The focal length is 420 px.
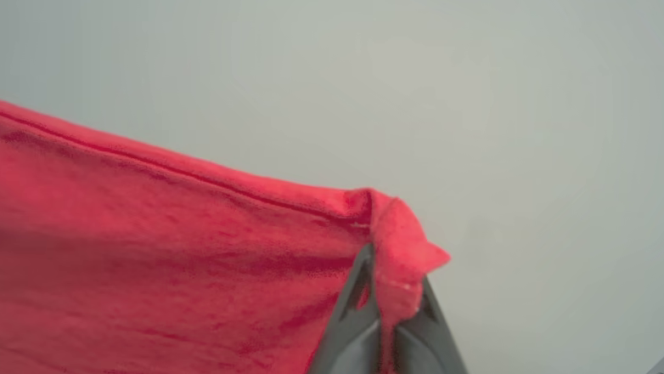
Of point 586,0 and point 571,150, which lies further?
point 571,150

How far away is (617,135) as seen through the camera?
0.44m

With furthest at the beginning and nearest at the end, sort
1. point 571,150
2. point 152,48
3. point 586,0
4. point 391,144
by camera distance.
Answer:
point 152,48 → point 391,144 → point 571,150 → point 586,0

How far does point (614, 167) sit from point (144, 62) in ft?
2.10

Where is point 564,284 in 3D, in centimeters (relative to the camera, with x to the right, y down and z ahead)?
(32.0, 13.4, 53.7)

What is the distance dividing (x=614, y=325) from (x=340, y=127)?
47.4 centimetres

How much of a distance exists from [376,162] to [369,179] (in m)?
0.03

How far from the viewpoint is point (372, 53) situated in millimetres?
507

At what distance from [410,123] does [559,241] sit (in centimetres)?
24.9

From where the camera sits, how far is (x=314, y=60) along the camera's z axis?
1.761 feet

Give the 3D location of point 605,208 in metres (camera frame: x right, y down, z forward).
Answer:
(0.336, 0.026, 0.478)

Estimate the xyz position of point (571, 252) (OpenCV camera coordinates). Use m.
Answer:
(0.315, 0.085, 0.514)

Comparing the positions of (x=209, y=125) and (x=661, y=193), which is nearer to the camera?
(x=661, y=193)

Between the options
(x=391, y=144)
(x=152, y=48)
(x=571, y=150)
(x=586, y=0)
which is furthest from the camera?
(x=152, y=48)

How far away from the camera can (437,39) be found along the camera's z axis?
47.6 centimetres

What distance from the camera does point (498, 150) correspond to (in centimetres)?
49.8

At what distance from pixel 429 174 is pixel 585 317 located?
1.004 ft

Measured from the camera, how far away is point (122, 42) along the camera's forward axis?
63.2cm

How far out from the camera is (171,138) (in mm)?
674

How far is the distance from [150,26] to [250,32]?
0.15m

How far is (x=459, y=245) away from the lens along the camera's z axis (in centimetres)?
56.8

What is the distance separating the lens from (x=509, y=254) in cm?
54.8

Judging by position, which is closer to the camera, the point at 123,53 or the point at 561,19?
the point at 561,19
